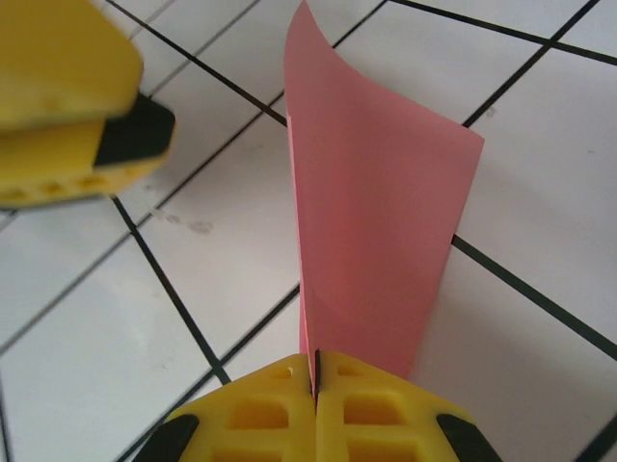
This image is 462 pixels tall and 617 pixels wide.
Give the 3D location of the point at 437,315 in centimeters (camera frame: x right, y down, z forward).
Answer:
(4.5, 2.8, 13.2)

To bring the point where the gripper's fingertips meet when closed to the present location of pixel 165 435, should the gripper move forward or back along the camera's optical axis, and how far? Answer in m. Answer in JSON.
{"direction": "back", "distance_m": 0.034}

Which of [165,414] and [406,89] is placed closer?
[165,414]

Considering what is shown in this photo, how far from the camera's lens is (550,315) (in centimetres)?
11.9

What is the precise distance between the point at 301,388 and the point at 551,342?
0.088m

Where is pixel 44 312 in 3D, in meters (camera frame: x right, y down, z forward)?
(-0.143, 0.042, 0.205)

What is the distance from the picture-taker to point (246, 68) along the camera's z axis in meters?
0.243

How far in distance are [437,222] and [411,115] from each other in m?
0.057

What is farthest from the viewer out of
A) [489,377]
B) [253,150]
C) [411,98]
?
[253,150]

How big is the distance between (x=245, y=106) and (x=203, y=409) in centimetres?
19.3

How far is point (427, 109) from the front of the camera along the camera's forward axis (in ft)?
0.573

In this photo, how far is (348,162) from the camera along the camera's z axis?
0.512ft

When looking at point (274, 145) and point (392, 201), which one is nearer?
point (392, 201)

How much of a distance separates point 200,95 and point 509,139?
186 millimetres

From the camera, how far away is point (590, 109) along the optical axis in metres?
0.146

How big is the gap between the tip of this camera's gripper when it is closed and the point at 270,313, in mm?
65

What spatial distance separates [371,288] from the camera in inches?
5.52

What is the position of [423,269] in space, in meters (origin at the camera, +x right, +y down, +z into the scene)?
(0.043, 0.013, 0.140)

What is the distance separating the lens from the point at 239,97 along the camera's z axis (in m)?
0.231

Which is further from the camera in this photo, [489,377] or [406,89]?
[406,89]

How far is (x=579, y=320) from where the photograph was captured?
0.116m

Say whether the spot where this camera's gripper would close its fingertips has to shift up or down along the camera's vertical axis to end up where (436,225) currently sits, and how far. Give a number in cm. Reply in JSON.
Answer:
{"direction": "up", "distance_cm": 3.8}

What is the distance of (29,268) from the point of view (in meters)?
0.229

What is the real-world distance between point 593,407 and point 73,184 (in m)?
0.166

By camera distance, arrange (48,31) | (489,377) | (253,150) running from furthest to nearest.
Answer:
(253,150), (489,377), (48,31)

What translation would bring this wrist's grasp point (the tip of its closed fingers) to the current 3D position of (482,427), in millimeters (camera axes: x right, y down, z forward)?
(50, 23, 19)

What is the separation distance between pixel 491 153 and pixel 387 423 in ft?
0.397
